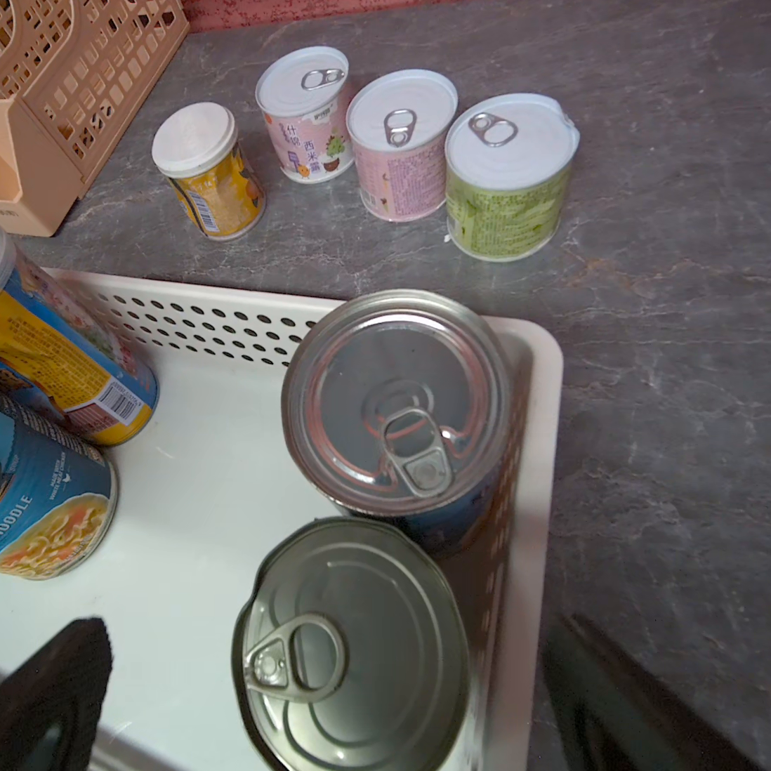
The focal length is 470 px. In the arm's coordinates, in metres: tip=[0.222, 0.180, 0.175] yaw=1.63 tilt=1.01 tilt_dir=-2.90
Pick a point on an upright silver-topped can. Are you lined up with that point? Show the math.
Upright silver-topped can: at (354, 659)
Where the gripper would land, going straight down: (373, 655)
Gap right in the picture ~ -0.006 m
Gap up in the picture ~ -0.001 m
Picture right, in the arm's axes = (cos(yaw), sin(yaw)) = (cos(1.63), sin(1.63)) = (-0.059, 0.998)
Picture up, in the arm's axes = (-sin(yaw), cos(yaw)) = (-0.998, -0.059)
Move = gap right * picture right + gap up * picture up = -0.006 * (-0.059, 0.998) + (-0.001) * (-0.998, -0.059) = (0.001, -0.006) m
Goal = tip + move = (0.222, 0.180) + (0.001, -0.006) = (0.223, 0.174) m
Length of the move = sqrt(0.001**2 + (-0.006)**2) = 0.006 m
Lined up (within 0.02 m)? 0.006 < 0.02, so yes
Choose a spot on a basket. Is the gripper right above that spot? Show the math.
Basket: at (546, 404)
Where the gripper would land, going straight down: (373, 655)
Gap right in the picture ~ 0.069 m
Gap up in the picture ~ 0.082 m
Picture right, in the arm's axes = (cos(yaw), sin(yaw)) = (cos(1.63), sin(1.63)) = (-0.059, 0.998)
Picture up, in the arm's axes = (-sin(yaw), cos(yaw)) = (-0.998, -0.059)
Move = gap right * picture right + gap up * picture up = 0.069 * (-0.059, 0.998) + 0.082 * (-0.998, -0.059) = (-0.086, 0.064) m
Goal = tip + move = (0.222, 0.180) + (-0.086, 0.064) = (0.136, 0.244) m
Length of the move = sqrt((-0.086)**2 + 0.064**2) = 0.107 m
Lined up (within 0.02 m)? 0.107 >= 0.02, so no
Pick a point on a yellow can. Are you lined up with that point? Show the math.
Yellow can: at (31, 336)
Where the gripper would land, going straight down: (373, 655)
Gap right in the picture ~ -0.170 m
Gap up in the picture ~ 0.134 m
Picture right, in the arm's axes = (cos(yaw), sin(yaw)) = (cos(1.63), sin(1.63)) = (-0.059, 0.998)
Picture up, in the arm's axes = (-sin(yaw), cos(yaw)) = (-0.998, -0.059)
Move = gap right * picture right + gap up * picture up = -0.170 * (-0.059, 0.998) + 0.134 * (-0.998, -0.059) = (-0.124, -0.178) m
Goal = tip + move = (0.222, 0.180) + (-0.124, -0.178) = (0.098, 0.002) m
Length of the move = sqrt((-0.124)**2 + (-0.178)**2) = 0.217 m
Lined up (within 0.02 m)? 0.217 >= 0.02, so no
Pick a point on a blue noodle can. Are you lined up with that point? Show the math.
Blue noodle can: at (31, 498)
Where the gripper would land, going straight down: (373, 655)
Gap right in the picture ~ -0.179 m
Gap up in the picture ~ 0.066 m
Picture right, in the arm's axes = (cos(yaw), sin(yaw)) = (cos(1.63), sin(1.63)) = (-0.059, 0.998)
Picture up, in the arm's axes = (-sin(yaw), cos(yaw)) = (-0.998, -0.059)
Move = gap right * picture right + gap up * picture up = -0.179 * (-0.059, 0.998) + 0.066 * (-0.998, -0.059) = (-0.055, -0.183) m
Goal = tip + move = (0.222, 0.180) + (-0.055, -0.183) = (0.167, -0.003) m
Length of the move = sqrt((-0.055)**2 + (-0.183)**2) = 0.191 m
Lined up (within 0.02 m)? 0.191 >= 0.02, so no
